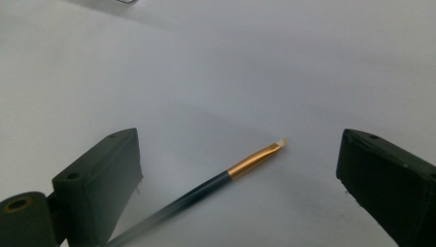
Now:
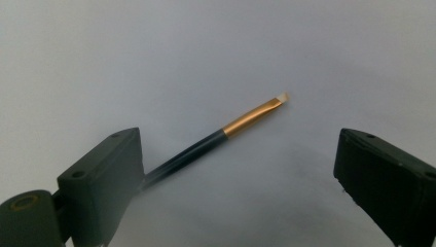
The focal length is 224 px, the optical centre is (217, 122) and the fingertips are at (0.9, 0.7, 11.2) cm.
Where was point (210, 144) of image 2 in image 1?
[214, 185]
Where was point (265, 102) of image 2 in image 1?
[265, 147]
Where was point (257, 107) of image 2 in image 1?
[258, 151]
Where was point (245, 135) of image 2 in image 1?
[248, 177]
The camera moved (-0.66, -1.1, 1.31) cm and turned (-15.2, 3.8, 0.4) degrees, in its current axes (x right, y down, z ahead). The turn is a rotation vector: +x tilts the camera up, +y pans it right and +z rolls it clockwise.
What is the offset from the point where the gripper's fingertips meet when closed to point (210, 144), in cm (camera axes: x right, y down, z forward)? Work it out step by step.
Same point in image 1: (214, 185)
Lens distortion: small
With the camera's turn undone = (214, 185) rotated by (15.2, -3.8, -0.4) degrees = (200, 124)
Disparity in y = 124 − 144 = -20 px
Pixels from centre = 124 − 122 = 2 px
Depth = (focal length × move down − pixels from centre × move ahead) / disparity = (224 × (-1.1) − 2 × 1.31) / (-20) = (-246.4 − 2.62) / (-20) = -249.02 / (-20) = 12.5 cm
Right of the camera = (x − centre x) × depth / focal length = (210 − 217) × 12.5 / 224 = -0.4 cm
Down from the camera = (y − centre y) × depth / focal length = (144 − 122) × 12.5 / 224 = 1.2 cm
Offset = (right, down, depth) − fingertips = (-0.4, 1.2, 12.5) − (0.9, 0.7, 11.2) = (-1.3, 0.5, 1.3) cm
Between the fingers? maybe
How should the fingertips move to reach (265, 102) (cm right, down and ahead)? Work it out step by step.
Same point in image 1: (265, 147)
Lens distortion: small
With the camera's turn undone = (265, 147) rotated by (15.2, -3.8, -0.4) degrees = (250, 87)
Disparity in x = 250 − 265 = -15 px
Pixels from centre = 250 − 217 = 33 px
Depth = (focal length × move right − pixels from centre × move ahead) / disparity = (224 × (-0.66) − 33 × 1.31) / (-15) = (-147.84 − 43.23) / (-15) = -191.07 / (-15) = 12.7 cm
Right of the camera = (x − centre x) × depth / focal length = (265 − 217) × 12.7 / 224 = 2.7 cm
Down from the camera = (y − centre y) × depth / focal length = (102 − 122) × 12.7 / 224 = -1.1 cm
Offset = (right, down, depth) − fingertips = (2.7, -1.1, 12.7) − (0.9, 0.7, 11.2) = (1.8, -1.8, 1.5) cm
Between the fingers? no
